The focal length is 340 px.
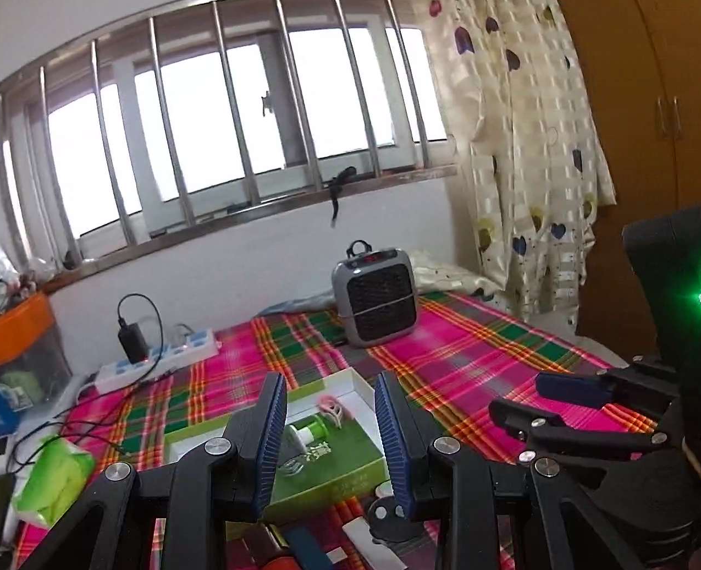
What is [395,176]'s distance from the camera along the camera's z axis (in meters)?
0.735

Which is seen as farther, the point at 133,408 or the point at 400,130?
the point at 400,130

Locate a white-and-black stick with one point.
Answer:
(377, 560)

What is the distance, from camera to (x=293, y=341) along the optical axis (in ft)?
1.830

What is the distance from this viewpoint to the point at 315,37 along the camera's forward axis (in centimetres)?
66.6

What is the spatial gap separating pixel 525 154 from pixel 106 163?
0.947m

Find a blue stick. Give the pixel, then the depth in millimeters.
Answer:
(309,551), 196 millimeters

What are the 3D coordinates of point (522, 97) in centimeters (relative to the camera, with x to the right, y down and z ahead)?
(42.5, -45.6, 65.9)

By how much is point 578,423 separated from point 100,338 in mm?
835

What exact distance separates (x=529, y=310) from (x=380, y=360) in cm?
53.5

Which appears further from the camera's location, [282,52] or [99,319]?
[282,52]

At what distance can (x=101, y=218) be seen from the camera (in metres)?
0.642

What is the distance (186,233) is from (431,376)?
52.2cm

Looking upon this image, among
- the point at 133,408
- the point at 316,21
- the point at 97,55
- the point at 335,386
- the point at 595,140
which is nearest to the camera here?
the point at 335,386

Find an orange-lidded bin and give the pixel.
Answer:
(10, 343)

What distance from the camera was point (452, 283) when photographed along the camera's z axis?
2.081 feet

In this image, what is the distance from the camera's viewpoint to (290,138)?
72.6cm

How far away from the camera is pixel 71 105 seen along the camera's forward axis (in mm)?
520

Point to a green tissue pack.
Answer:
[53, 475]

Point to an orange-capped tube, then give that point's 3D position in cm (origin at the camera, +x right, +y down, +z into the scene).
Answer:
(276,565), at (-4.9, 19.9, 17.5)

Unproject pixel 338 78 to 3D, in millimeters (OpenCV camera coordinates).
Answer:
(-22, -498, 712)

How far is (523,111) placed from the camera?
2.213 ft
